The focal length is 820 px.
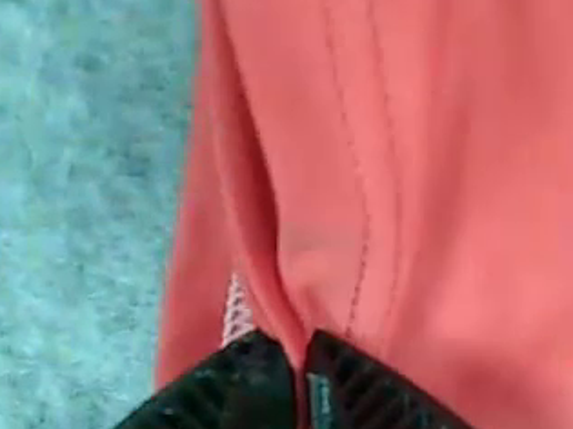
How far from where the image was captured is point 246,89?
120 millimetres

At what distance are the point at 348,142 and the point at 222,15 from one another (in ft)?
0.09

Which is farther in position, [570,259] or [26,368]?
[26,368]

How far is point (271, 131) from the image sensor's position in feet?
0.39

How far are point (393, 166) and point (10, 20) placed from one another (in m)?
0.07

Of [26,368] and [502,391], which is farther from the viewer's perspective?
[26,368]

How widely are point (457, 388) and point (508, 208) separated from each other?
31mm

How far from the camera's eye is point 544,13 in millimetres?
105

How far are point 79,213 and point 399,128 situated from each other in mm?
65

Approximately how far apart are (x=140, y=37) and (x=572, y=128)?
66mm

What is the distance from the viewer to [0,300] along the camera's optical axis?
0.543 ft

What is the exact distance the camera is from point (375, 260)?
11.8 cm

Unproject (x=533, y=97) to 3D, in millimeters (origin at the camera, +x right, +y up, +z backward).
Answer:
(33, 16, -109)

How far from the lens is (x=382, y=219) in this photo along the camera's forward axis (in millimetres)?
117

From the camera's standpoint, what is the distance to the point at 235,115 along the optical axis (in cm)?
12.3

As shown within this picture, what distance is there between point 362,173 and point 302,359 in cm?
3.0

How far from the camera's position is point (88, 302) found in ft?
0.52

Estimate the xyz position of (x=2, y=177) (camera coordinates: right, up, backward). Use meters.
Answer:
(-0.050, 0.007, -0.152)

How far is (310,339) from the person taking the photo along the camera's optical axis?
0.408 ft

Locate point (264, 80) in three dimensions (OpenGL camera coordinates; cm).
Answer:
(-0.3, 1.9, -11.8)

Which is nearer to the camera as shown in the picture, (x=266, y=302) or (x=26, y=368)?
(x=266, y=302)
